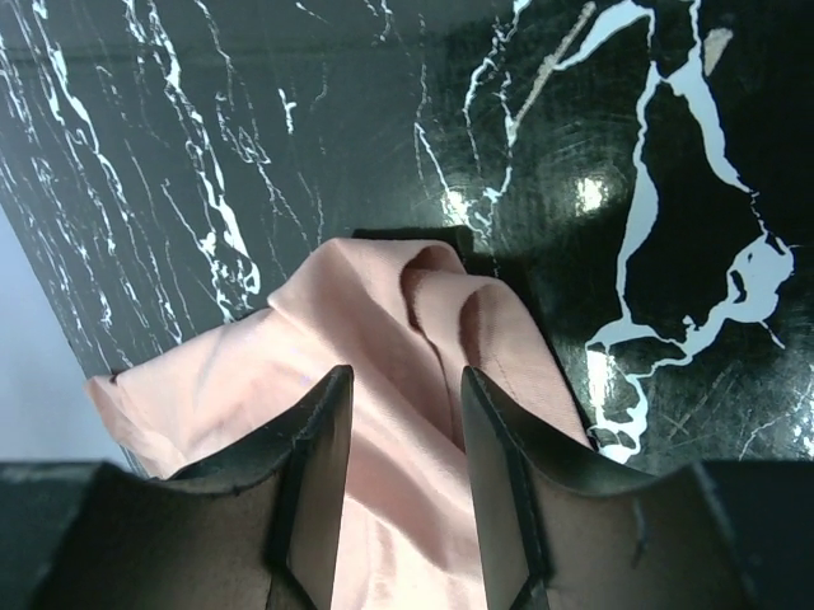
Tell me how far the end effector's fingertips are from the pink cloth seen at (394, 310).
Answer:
The gap between the jaw tips and the pink cloth is about 27 millimetres.
